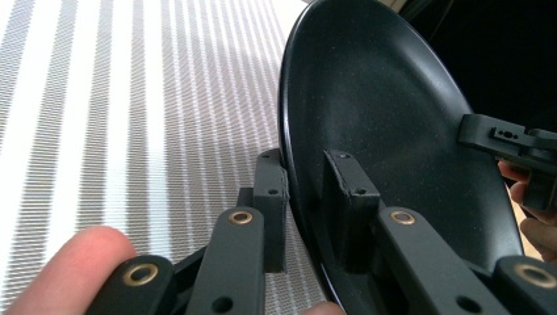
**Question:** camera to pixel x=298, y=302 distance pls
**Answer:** roughly 7.4 inches

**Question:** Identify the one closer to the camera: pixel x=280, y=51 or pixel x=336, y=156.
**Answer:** pixel x=336, y=156

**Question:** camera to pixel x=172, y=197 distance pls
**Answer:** roughly 6.9 inches

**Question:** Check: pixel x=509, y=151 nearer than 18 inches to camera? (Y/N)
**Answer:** Y

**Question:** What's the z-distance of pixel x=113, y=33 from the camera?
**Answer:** roughly 8.3 inches

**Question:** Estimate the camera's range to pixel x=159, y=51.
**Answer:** roughly 8.9 inches

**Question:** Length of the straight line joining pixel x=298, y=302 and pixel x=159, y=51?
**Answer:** roughly 8.5 inches

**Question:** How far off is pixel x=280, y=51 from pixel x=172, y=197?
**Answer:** roughly 8.8 inches

